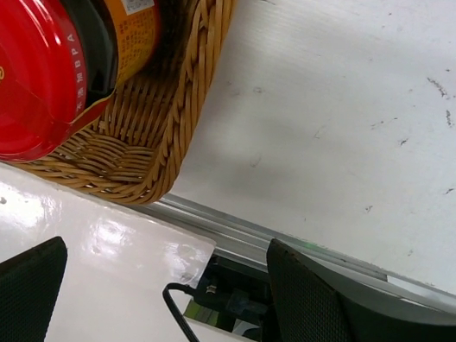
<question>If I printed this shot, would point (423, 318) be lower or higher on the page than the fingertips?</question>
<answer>lower</answer>
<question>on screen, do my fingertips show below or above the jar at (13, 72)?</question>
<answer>below</answer>
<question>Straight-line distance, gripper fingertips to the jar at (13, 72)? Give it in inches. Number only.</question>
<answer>3.4</answer>
